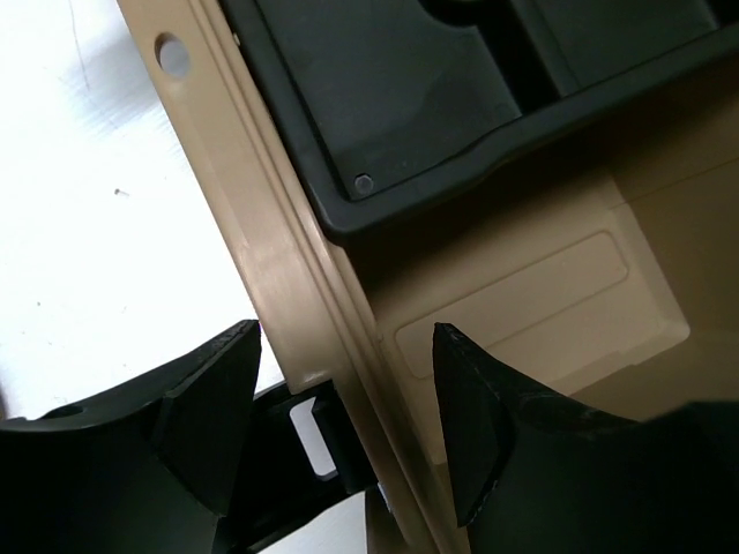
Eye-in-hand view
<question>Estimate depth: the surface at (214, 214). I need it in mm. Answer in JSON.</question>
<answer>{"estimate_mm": 127}</answer>
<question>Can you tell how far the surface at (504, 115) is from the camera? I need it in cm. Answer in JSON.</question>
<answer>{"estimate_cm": 17.9}</answer>
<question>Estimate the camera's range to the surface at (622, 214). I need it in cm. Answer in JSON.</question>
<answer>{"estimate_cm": 29.8}</answer>
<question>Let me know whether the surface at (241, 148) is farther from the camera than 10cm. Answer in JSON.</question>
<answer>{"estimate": true}</answer>
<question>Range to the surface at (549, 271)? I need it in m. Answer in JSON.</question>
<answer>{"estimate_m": 0.300}</answer>
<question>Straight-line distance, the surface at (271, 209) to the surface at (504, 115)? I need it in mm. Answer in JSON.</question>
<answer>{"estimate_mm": 107}</answer>
